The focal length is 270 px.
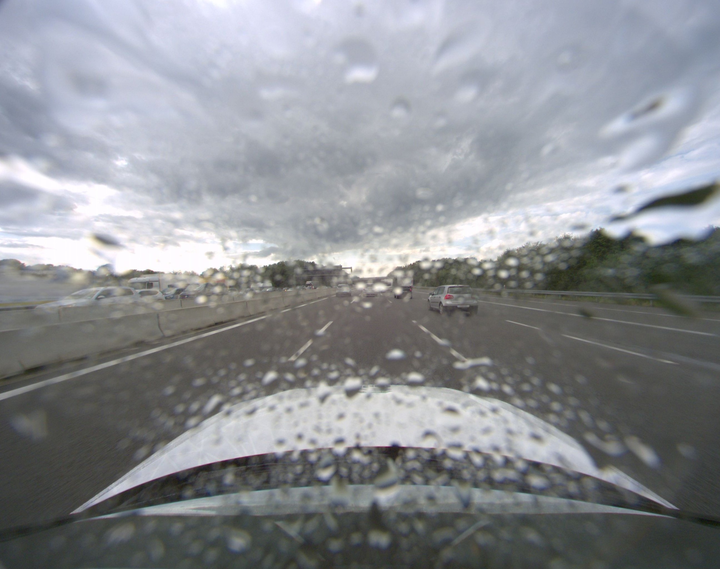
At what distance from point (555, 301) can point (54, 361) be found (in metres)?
26.2

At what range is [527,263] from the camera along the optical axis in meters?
41.9

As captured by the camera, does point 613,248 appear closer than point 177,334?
No

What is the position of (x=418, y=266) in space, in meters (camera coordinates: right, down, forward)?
(10.67, -3.25, 53.77)

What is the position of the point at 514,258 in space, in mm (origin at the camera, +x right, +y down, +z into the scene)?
(26300, -4215, 47394)

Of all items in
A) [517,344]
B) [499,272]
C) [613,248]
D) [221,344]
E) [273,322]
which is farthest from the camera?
[499,272]

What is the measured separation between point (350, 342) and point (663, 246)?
37.9m

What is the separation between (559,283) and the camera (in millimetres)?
37603

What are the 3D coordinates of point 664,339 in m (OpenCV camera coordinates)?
(7.61, 1.43, 6.84)

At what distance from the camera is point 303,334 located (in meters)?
8.50

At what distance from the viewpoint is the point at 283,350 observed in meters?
6.45

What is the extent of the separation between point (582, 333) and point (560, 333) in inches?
24.9

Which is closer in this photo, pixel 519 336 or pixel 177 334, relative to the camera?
pixel 519 336

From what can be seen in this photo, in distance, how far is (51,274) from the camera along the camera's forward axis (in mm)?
20651

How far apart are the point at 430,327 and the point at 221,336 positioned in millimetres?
6825

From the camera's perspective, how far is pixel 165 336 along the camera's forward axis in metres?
8.41

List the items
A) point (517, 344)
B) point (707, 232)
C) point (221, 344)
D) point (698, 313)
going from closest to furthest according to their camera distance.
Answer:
point (517, 344)
point (221, 344)
point (698, 313)
point (707, 232)

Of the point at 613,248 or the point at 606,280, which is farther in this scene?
the point at 613,248

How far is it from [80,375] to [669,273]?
1571 inches

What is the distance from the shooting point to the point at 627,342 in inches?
261

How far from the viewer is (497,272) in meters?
51.8

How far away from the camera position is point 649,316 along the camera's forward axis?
36.9 feet

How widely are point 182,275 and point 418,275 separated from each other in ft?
131
